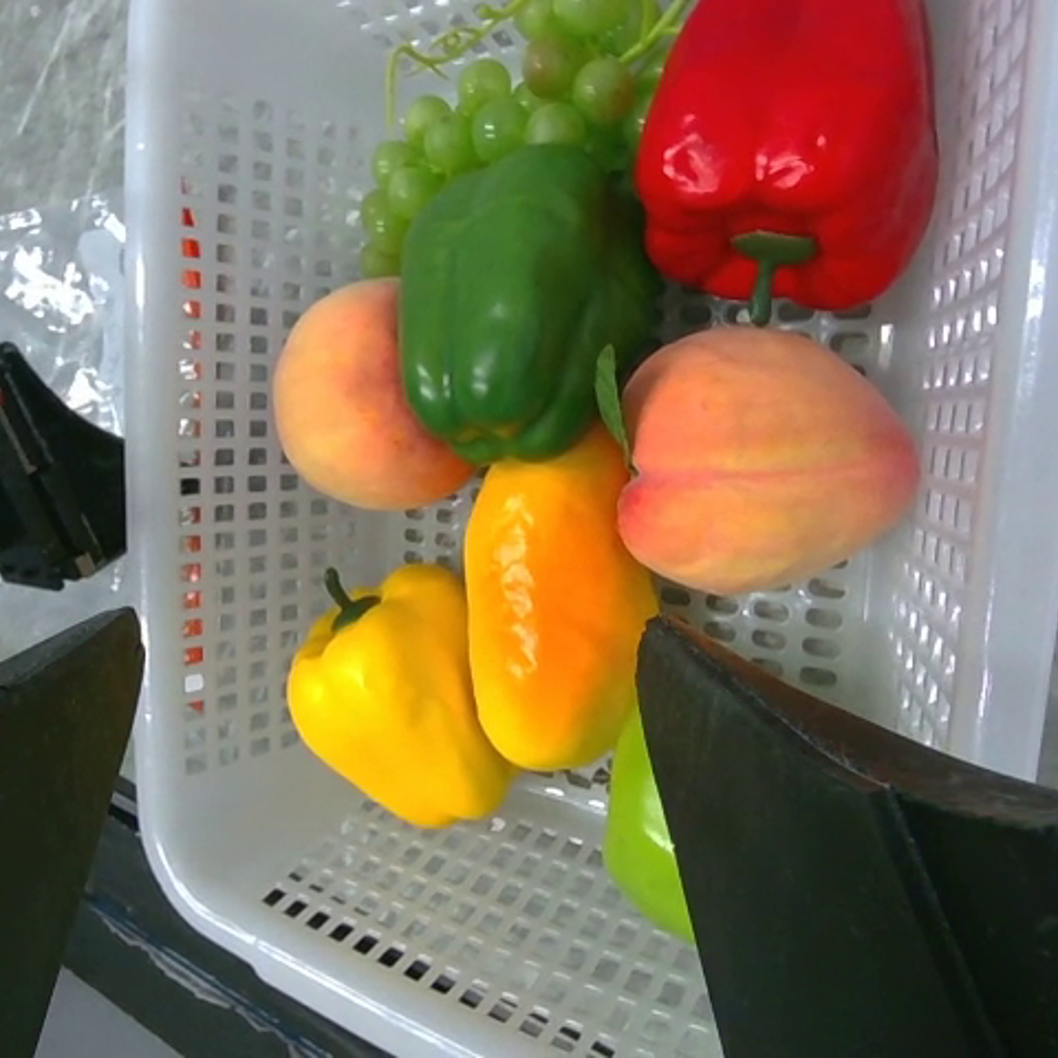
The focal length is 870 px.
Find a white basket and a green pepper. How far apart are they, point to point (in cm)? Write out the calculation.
White basket: at (488, 937), depth ≈ 27.8 cm
Green pepper: at (525, 270), depth ≈ 23.0 cm
Difference in the image plane ≈ 20.1 cm
Depth difference = 27.8 − 23.0 = 4.8 cm
Straight-line distance = √(difference in the image plane² + depth difference²) = √(20.1² + 4.8²) = 20.7 cm
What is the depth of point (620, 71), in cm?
25.1
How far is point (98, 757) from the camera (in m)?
0.131
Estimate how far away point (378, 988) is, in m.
0.266
